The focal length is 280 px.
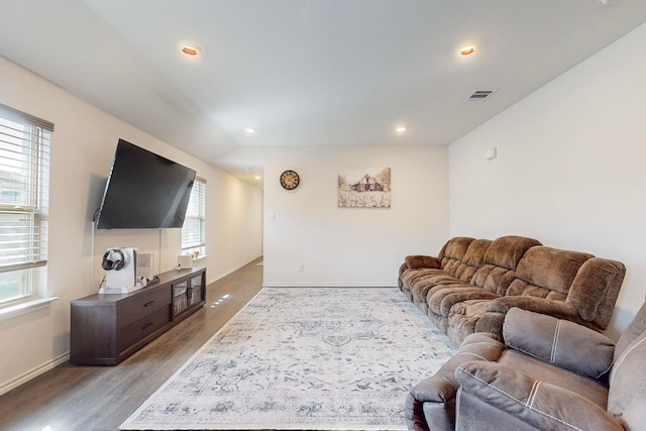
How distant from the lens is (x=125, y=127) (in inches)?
119

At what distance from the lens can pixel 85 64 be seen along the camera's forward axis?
2139 mm

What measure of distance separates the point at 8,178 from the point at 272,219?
326cm

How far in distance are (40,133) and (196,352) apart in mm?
2180

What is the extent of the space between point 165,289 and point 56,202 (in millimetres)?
1224

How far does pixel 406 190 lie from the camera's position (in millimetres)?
4883

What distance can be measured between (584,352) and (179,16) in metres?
3.05

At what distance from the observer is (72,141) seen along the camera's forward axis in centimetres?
238

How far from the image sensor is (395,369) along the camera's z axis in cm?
215

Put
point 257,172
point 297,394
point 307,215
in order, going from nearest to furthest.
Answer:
point 297,394 → point 307,215 → point 257,172

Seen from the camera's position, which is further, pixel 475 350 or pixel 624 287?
pixel 624 287

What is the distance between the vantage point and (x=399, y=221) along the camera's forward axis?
487cm

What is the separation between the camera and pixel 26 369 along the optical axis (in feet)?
6.59

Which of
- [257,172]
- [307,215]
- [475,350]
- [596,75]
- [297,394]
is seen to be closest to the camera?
[475,350]

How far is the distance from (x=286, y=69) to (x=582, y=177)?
2.73 m

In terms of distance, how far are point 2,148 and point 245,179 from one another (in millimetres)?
4974

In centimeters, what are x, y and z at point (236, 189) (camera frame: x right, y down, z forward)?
(-207, -63, 659)

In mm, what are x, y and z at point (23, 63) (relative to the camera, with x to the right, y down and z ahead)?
(-2137, -1088, 1964)

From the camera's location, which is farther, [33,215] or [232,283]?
[232,283]

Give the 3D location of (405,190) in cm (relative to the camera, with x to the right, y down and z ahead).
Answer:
(146, -45, 488)

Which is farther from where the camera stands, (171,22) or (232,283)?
(232,283)

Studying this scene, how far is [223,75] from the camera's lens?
253 centimetres

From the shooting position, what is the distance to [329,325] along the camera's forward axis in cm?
307
